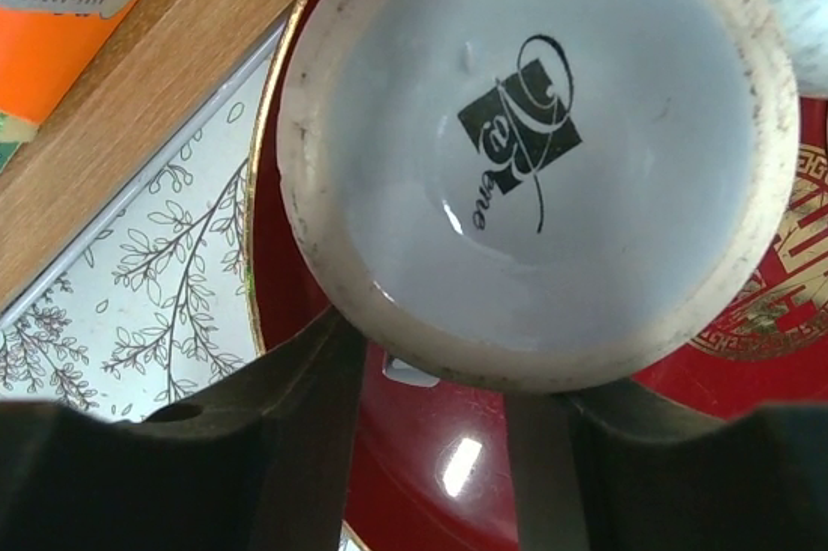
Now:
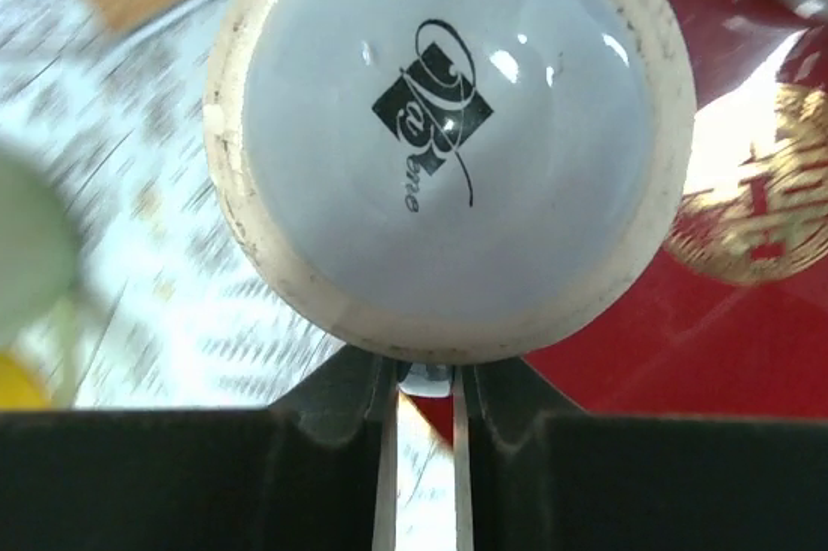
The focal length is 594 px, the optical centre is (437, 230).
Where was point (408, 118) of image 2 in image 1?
moved
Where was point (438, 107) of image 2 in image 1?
moved
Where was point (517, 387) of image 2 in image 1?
on the gripper
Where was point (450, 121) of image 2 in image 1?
moved
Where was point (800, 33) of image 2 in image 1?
hidden
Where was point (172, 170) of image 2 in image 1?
hidden
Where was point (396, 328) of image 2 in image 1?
moved
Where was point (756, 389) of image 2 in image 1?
out of view
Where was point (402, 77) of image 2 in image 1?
moved
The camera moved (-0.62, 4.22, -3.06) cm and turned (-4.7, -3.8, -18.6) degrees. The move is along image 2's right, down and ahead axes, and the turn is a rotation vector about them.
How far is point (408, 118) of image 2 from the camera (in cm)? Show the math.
Same point in image 1: it moved, so can't triangulate
Depth ≈ 7.7 cm
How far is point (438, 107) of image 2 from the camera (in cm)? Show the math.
Same point in image 1: it moved, so can't triangulate
Depth ≈ 7.6 cm
